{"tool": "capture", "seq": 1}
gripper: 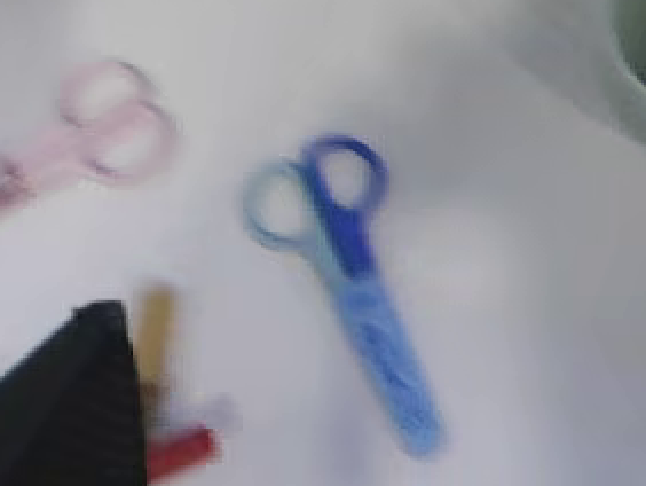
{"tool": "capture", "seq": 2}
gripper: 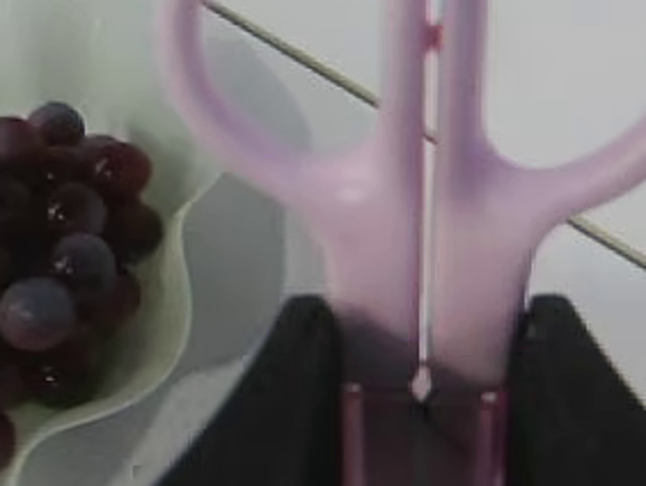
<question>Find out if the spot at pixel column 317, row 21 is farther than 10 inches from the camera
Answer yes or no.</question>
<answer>yes</answer>
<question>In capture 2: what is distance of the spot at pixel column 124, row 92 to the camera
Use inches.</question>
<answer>about 16.1 inches</answer>
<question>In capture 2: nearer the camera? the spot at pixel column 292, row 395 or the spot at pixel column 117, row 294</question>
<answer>the spot at pixel column 292, row 395</answer>
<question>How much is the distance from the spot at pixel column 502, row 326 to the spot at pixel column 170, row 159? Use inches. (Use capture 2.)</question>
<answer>about 11.1 inches</answer>
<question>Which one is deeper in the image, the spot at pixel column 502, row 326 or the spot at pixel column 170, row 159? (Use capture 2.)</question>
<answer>the spot at pixel column 170, row 159</answer>
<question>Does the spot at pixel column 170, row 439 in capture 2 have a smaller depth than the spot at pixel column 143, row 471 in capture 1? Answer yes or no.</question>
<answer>no</answer>
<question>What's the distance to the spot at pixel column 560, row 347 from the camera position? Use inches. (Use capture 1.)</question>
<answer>about 15.7 inches</answer>
